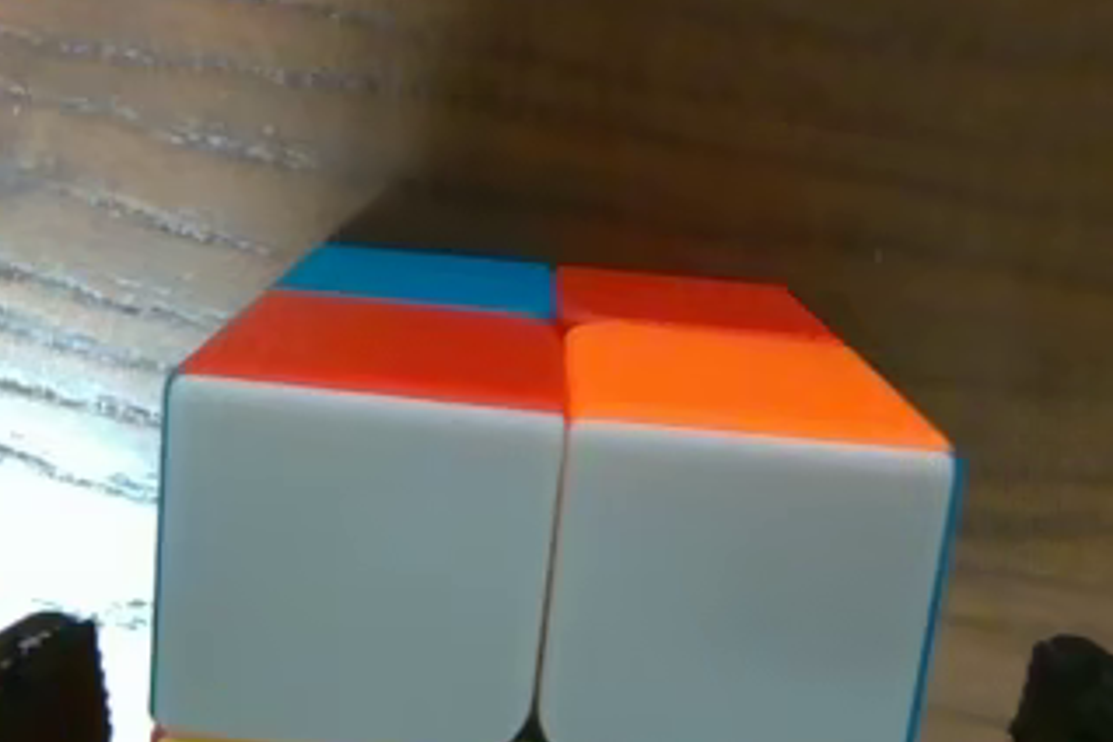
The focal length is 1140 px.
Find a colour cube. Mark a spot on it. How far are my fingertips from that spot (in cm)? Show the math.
Where the fingertips would meet: pixel (550, 717), depth ≈ 9.5 cm
Colour cube: pixel (558, 495), depth ≈ 7.1 cm
Forward = object depth − fingertip depth = 7.1 − 9.5 = -2.4 cm
Right of the fingertips ≈ 0.1 cm
Down from the fingertips ≈ -2.3 cm
Total distance = √(forward² + right² + down²) = √((-2.4)² + 0.1² + (-2.3)²) = 3.3 cm
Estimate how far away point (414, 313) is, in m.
0.090
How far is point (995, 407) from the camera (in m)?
0.122
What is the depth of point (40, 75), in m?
0.114
